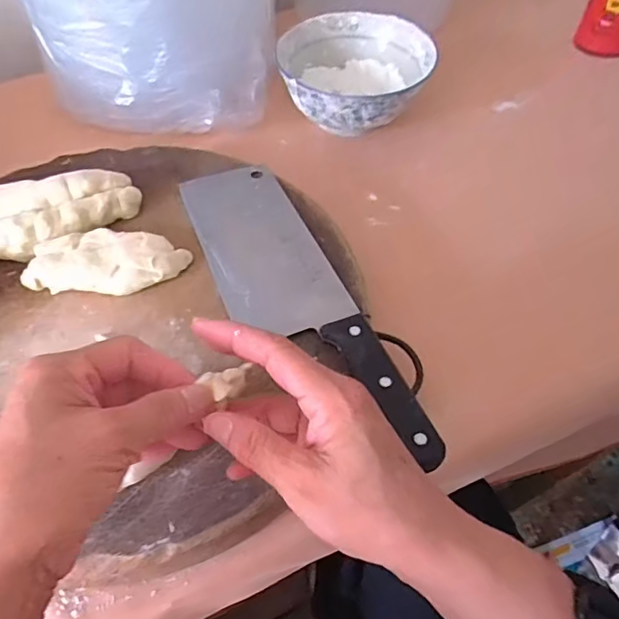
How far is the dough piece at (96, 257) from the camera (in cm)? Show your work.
Opposite edges: (30, 261), (191, 263)
Physical span ≈ 11.5 cm
Span in the image = √((191 − 30)² + (263 − 261)²) = 161 px
Focal length ≈ 530 px
Distance = focal length × physical span / span in the image = 530 × 11.5 / 161 = 37.9 cm
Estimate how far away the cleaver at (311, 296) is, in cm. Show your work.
Opposite edges: (231, 169), (426, 472)
Physical span ≈ 24.5 cm
Span in the image = √((426 − 231)² + (472 − 169)²) = 360 px
Distance = focal length × physical span / span in the image = 530 × 24.5 / 360 = 36.1 cm
